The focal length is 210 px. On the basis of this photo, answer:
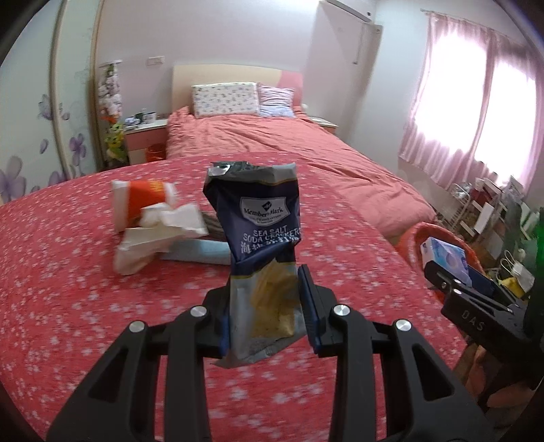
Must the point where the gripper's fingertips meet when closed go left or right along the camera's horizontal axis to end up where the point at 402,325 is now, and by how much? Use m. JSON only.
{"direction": "right", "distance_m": 0.050}

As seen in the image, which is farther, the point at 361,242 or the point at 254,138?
the point at 254,138

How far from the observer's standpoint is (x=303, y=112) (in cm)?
214.8

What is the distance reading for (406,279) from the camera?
0.788 feet

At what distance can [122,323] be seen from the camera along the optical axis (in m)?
0.143

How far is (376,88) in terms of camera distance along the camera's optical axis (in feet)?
7.242

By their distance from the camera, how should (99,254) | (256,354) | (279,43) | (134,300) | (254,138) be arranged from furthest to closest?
(279,43) → (254,138) → (99,254) → (134,300) → (256,354)

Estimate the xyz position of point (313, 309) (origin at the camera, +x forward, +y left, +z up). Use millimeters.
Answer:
(78, -17, -35)

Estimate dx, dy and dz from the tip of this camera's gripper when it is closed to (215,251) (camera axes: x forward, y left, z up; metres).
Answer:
(0.086, 0.060, 0.005)

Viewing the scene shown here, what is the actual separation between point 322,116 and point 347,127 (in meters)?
0.555

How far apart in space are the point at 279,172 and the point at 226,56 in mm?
2277

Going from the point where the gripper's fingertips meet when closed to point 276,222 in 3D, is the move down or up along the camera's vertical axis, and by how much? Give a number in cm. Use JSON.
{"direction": "up", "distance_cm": 3.5}

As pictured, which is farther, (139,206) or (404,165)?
(404,165)

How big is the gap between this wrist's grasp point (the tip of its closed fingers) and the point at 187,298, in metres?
0.106

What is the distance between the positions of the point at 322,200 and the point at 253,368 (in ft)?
0.952

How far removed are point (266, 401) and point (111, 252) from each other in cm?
23.5

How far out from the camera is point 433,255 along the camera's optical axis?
0.154 m

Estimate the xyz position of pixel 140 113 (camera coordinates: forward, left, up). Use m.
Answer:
(1.512, 1.257, 1.047)

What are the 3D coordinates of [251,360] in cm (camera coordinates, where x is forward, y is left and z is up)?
(8.5, 1.0, -6.6)

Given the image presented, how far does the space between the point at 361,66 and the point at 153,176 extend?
10.558 feet

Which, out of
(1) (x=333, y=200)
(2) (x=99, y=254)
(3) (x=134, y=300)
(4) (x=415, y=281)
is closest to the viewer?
(3) (x=134, y=300)

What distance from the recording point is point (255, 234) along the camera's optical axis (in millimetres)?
93

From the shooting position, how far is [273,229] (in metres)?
0.096

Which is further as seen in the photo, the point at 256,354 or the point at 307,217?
the point at 307,217

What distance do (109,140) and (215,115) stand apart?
3.564 feet

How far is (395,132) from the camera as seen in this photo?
7.150 feet

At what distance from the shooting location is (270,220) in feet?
0.313
